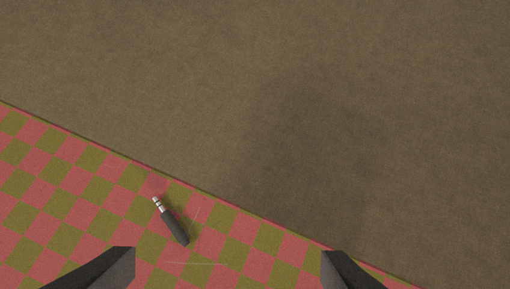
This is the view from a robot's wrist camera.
How far away from the viewer does the spot at column 32, row 33 sit? Report lengths in cm. Digits only.
130.1
Range to the plug near column 172, row 223? Report lengths in cm. Digits only.
17.6
So how far away from us is the spot at column 34, row 212 in this picture? Report lengths in cm. Digits only.
18.2
How far would I have to move to get from the plug near column 172, row 223 to the spot at column 439, row 259 in a straight line? Report lengths in cm. Digits only.
120.2
What's the distance to the spot at column 269, row 206 from the camera position? Report lengths in cm. Digits only.
104.7
Which is farther from the spot the photo was taken from, the spot at column 439, row 259 or the spot at column 400, row 15?
spot at column 400, row 15
Can you tell how far the spot at column 172, row 12 is from the camera? Report lengths in cm. Digits only.
139.1
What depth would a depth sensor at the camera report for the spot at column 303, row 172? Report lengths in cm. Digits only.
110.4
